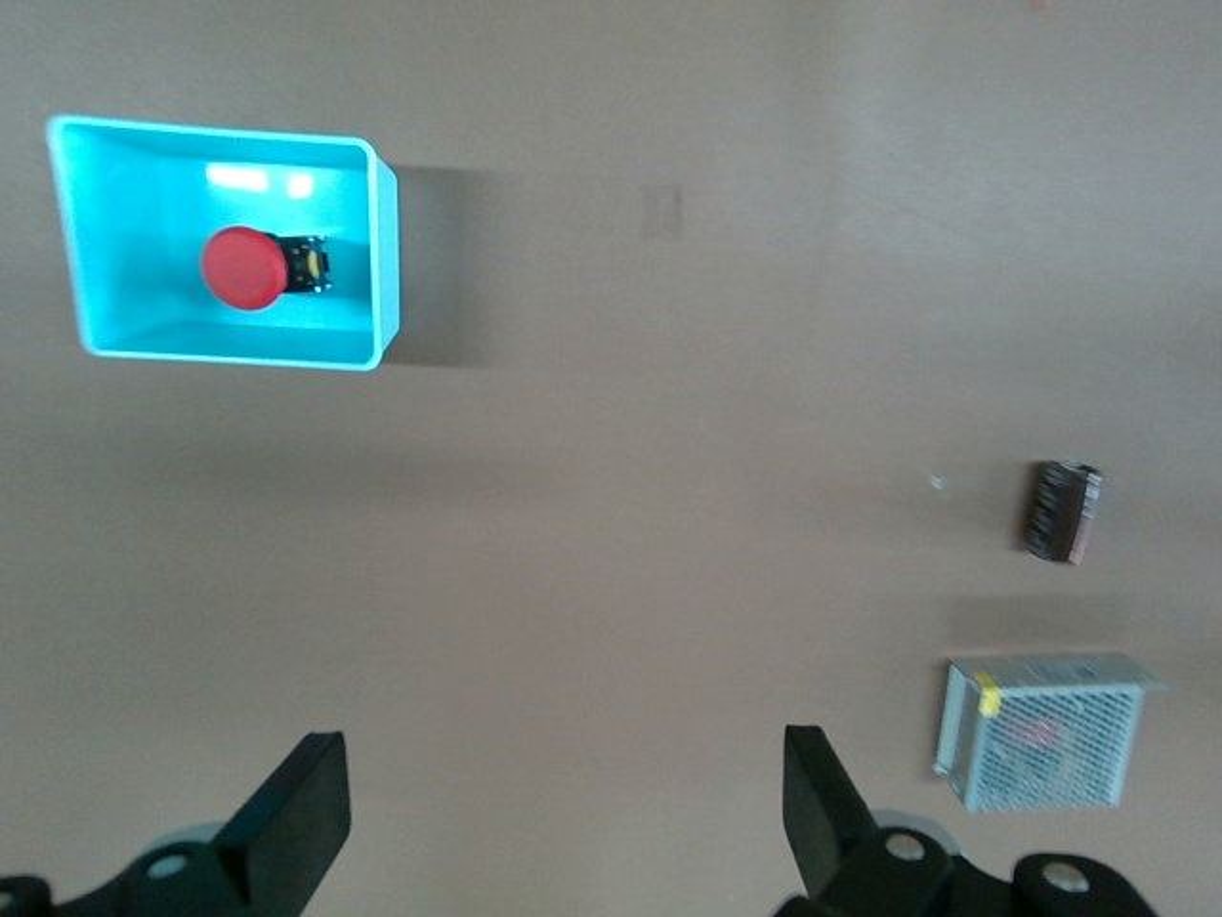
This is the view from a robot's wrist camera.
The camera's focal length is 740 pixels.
Q: Planning a pinch grasp: is the red cap narrower than the 7 centimeters finger gap?
A: Yep.
Q: i need the depth for the blue bin
A: About 39.4 centimeters.
Q: If I drew a straight line from the blue bin at 146,190 to the red cap at 243,266, how long would it be?
A: Roughly 10.0 centimeters in a straight line.
